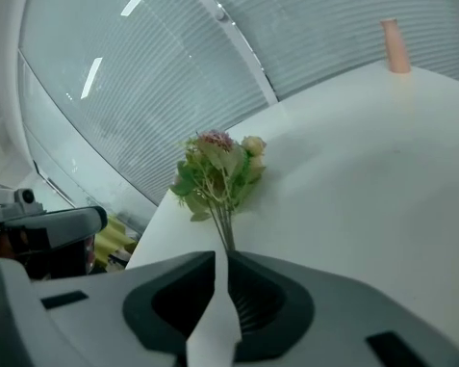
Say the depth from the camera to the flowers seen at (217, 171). 0.187 meters.
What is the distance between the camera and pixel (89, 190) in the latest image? 1.258 meters.
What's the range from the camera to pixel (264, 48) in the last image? 0.352 meters.
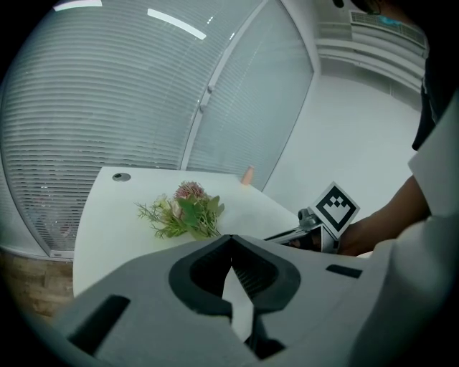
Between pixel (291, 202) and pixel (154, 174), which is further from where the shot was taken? Pixel (291, 202).
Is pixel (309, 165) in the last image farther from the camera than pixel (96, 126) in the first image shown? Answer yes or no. Yes.
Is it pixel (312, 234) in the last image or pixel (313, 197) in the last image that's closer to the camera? Pixel (312, 234) in the last image.
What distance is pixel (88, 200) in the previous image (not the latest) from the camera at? 1.458 meters.
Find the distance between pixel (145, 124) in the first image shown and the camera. 0.618 meters.
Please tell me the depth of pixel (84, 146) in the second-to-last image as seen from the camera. 0.771 meters.
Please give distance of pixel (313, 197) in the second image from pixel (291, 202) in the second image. 0.266 meters.
